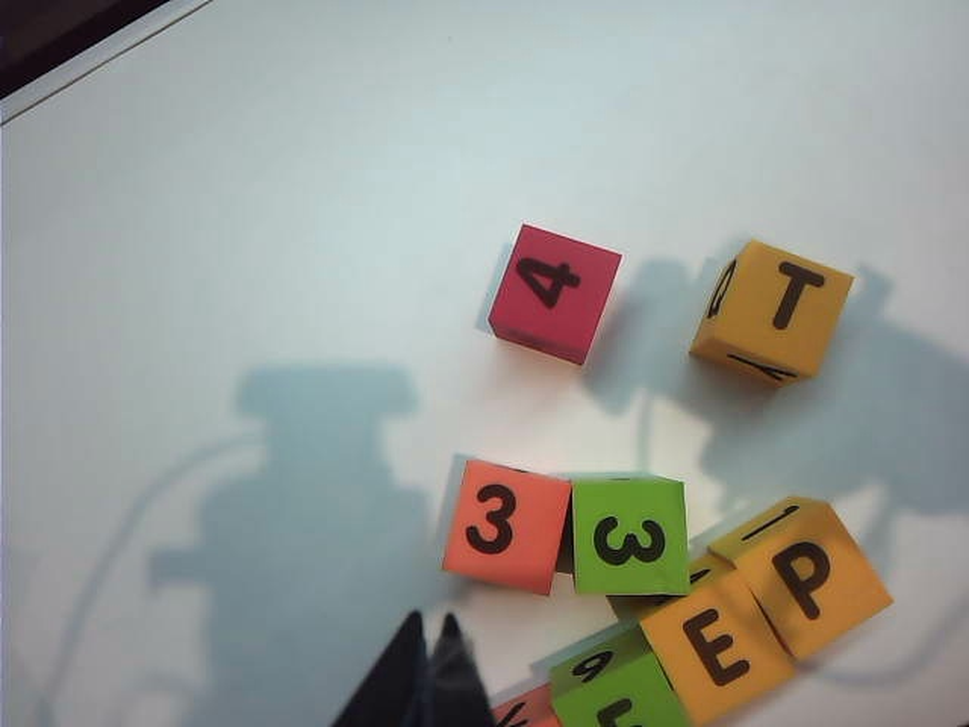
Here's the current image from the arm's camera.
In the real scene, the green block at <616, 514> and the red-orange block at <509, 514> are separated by 1.9 inches, point to point.
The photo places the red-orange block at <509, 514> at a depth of 12.4 inches.
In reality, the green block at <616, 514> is 2.0 inches wide.
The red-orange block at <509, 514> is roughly 1.9 inches across.
